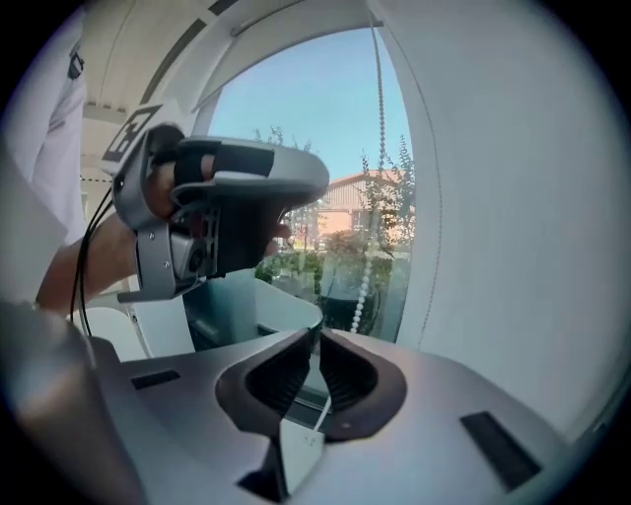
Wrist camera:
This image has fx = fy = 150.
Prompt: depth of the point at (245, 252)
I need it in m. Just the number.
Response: 0.131

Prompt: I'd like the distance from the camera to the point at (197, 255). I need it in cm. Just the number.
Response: 9.0

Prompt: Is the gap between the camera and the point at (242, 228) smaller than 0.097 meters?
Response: no

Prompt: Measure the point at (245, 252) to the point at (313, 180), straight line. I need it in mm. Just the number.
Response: 87

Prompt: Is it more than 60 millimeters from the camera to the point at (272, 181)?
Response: yes

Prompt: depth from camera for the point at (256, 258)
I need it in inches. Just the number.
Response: 5.4

